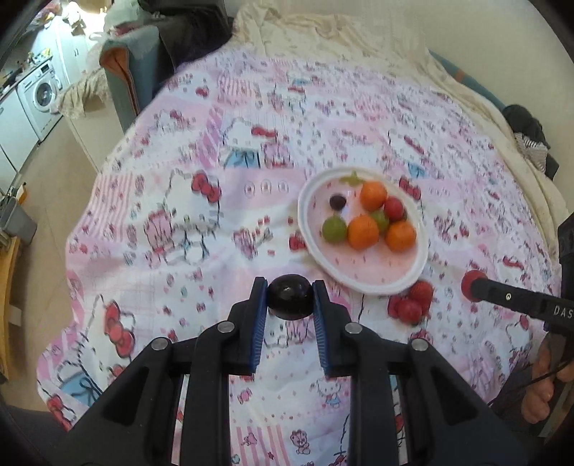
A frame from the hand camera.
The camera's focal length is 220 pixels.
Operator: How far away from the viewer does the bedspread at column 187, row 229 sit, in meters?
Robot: 0.244 meters
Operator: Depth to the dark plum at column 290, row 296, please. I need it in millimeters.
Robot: 109 millimeters
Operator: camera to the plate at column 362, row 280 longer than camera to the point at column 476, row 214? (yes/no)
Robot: no
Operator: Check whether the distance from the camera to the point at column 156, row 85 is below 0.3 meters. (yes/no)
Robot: no
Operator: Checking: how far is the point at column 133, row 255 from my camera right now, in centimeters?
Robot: 21.2 centimeters
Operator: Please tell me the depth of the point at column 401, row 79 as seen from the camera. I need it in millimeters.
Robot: 747 millimeters
